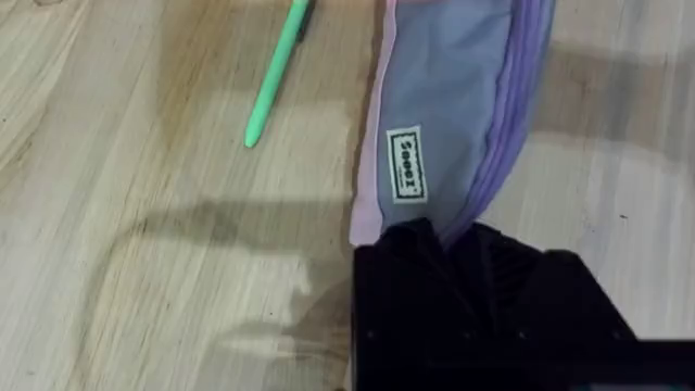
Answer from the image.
**Question:** I want the one farther from the camera, the spot at x=617, y=365 or the spot at x=653, y=96.
**Answer:** the spot at x=653, y=96

**Question:** Quick one: the spot at x=307, y=144 nearer the lens than the spot at x=601, y=308?
**Answer:** nope

**Question:** How far off is the spot at x=230, y=326 from whoever took this picture?
**Answer:** about 24.0 centimetres

**Question:** What is the depth value of the spot at x=311, y=188?
**Answer:** about 25.7 centimetres

